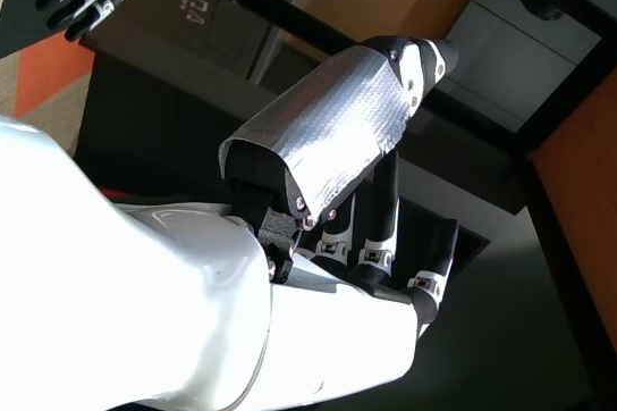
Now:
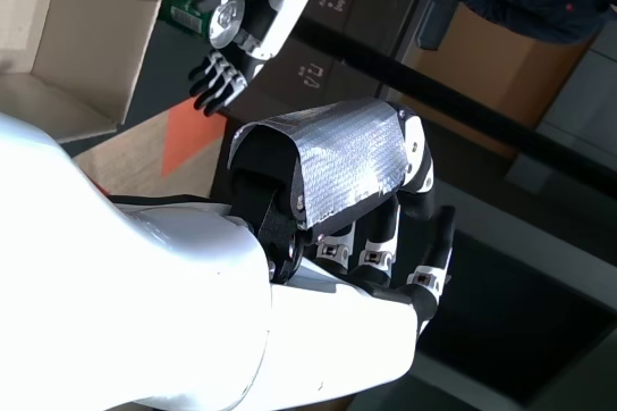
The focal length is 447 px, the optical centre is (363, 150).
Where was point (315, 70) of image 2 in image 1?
[199, 5]
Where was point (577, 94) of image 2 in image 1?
[458, 43]
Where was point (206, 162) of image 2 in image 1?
[72, 102]
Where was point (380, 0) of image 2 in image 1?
out of view
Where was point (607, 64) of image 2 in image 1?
[485, 15]
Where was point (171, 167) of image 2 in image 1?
[28, 107]
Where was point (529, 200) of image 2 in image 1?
[412, 141]
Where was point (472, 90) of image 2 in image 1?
[362, 33]
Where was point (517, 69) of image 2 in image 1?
[406, 15]
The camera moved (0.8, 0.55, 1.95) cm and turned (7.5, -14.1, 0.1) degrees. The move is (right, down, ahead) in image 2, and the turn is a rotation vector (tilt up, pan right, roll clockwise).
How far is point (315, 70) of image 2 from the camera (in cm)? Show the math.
In image 1: (199, 5)
Lens distortion: small
Corrected for the turn = (199, 5) rotated by (-7.5, 14.1, -0.1) degrees = (319, 74)
Disparity in x = 319 - 315 = 4 px, too small to triangulate
Depth by eye ~ 215.8 cm
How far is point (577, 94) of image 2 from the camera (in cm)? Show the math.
In image 1: (458, 43)
Lens distortion: small
Corrected for the turn = (458, 43) rotated by (-7.5, 14.1, -0.1) degrees = (578, 97)
Disparity in y = 97 - 94 = 3 px, too small to triangulate
Depth by eye ~ 205.0 cm
